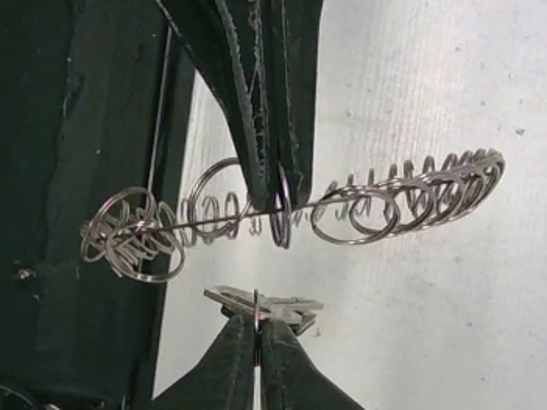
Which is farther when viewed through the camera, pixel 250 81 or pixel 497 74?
pixel 497 74

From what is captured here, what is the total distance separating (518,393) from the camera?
40.0cm

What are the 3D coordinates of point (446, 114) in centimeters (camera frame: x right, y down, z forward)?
(11.5, -6.0, 41.5)

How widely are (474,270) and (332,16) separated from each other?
195mm

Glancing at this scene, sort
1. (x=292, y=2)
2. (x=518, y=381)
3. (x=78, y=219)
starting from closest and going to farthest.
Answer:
(x=292, y=2) → (x=518, y=381) → (x=78, y=219)

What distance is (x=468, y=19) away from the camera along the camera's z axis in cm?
41.8

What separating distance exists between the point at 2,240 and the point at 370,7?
30.0 cm

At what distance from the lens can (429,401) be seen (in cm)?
40.3

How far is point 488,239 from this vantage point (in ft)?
1.338

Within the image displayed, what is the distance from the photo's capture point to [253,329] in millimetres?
141

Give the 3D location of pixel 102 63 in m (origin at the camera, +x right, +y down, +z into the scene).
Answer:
(-0.119, -0.098, 0.433)

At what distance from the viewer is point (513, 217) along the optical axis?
408 millimetres

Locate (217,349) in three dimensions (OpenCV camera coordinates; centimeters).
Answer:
(-1.1, 2.8, 11.7)

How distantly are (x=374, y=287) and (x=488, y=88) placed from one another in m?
0.152

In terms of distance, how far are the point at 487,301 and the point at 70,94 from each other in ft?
1.041

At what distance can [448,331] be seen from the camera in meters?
0.406

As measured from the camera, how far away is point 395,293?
0.410 metres

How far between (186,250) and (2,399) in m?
0.168

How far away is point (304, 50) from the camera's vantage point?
13.3 cm

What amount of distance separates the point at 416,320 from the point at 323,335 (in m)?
0.063

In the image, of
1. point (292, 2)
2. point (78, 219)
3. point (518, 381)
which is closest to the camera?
point (292, 2)

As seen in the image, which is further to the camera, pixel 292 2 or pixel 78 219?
pixel 78 219

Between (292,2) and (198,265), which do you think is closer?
(292,2)
